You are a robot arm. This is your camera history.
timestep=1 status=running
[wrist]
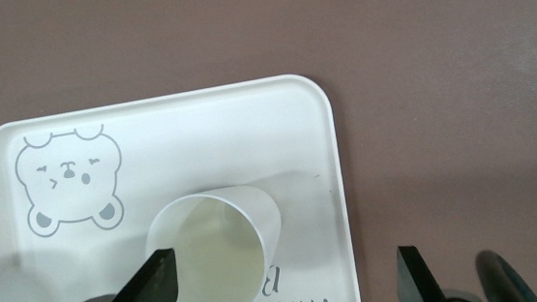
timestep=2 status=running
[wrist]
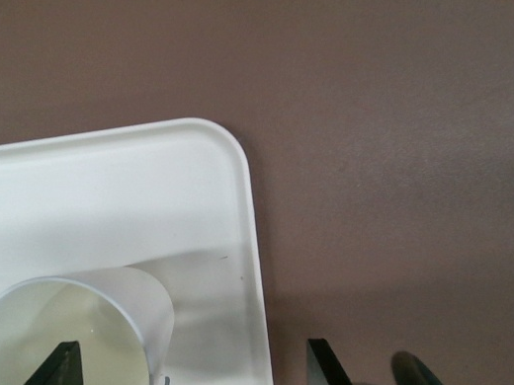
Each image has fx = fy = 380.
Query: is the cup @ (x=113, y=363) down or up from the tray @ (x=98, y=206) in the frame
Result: Down
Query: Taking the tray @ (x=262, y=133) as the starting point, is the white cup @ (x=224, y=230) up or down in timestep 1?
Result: Down
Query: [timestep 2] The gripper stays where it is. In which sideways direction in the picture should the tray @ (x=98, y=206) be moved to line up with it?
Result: Right
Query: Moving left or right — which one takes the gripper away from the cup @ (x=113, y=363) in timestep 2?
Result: Right
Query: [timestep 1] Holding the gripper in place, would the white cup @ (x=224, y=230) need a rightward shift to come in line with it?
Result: Yep
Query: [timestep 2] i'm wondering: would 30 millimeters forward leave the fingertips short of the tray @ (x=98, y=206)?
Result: Yep
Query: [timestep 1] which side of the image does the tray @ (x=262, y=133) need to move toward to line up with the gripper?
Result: Right
